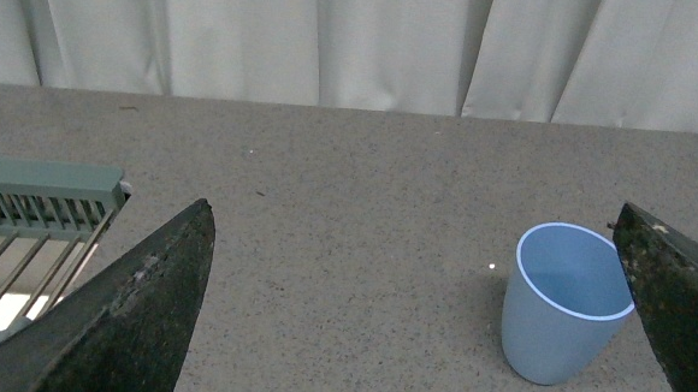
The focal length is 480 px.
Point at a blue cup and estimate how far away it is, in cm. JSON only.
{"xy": [552, 330], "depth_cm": 30.4}
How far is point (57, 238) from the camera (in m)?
0.477
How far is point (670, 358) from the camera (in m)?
0.083
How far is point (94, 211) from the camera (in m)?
0.482
